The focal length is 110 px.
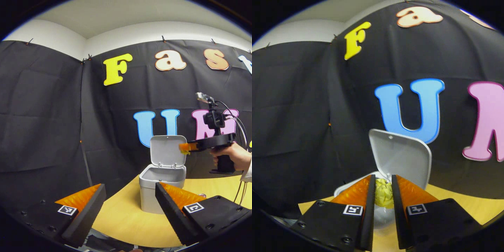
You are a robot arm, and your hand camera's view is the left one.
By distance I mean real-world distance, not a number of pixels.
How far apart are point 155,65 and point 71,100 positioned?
74.4 cm

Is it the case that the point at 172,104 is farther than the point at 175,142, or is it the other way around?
the point at 172,104

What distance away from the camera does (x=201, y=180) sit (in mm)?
671

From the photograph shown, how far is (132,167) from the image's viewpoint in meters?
0.94

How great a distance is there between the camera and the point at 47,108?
25.77 inches

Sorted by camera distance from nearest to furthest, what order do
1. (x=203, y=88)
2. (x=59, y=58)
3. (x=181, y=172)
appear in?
(x=181, y=172)
(x=203, y=88)
(x=59, y=58)

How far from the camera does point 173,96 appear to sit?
0.70 meters

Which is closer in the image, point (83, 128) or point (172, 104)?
point (172, 104)

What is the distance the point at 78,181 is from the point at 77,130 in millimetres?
506

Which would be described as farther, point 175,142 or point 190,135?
point 190,135

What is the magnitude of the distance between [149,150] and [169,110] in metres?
0.38

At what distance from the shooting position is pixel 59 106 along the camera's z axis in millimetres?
748

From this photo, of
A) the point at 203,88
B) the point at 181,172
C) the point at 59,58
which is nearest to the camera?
the point at 181,172

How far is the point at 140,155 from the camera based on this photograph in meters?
0.89

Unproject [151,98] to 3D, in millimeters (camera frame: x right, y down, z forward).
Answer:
(177, -224, 764)

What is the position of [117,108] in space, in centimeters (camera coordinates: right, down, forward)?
(-6.9, -16.0, 87.8)

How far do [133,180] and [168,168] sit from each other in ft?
1.52

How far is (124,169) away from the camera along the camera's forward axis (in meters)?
0.97

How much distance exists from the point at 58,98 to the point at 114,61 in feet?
1.94

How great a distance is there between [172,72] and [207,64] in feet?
1.03

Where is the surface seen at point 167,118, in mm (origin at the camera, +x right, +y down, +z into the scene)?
(285, -57, 733)

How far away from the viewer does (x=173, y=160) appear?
0.55 meters

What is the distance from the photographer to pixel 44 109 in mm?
635
